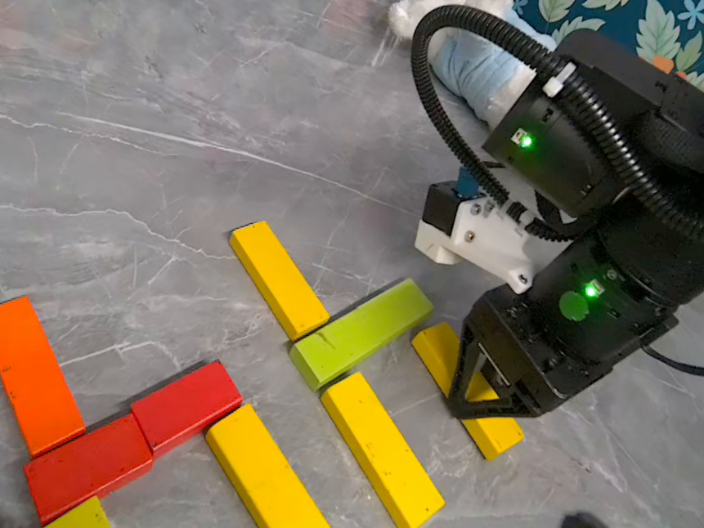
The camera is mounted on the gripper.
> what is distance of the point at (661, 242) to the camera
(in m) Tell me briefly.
0.261 metres.
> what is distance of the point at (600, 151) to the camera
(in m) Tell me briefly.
0.256 metres.
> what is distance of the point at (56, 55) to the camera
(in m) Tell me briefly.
0.462 metres.
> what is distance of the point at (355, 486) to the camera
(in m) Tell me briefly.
0.349 metres.
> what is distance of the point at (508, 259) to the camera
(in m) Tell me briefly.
0.340 metres.
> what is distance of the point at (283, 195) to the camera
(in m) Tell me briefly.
0.463 metres.
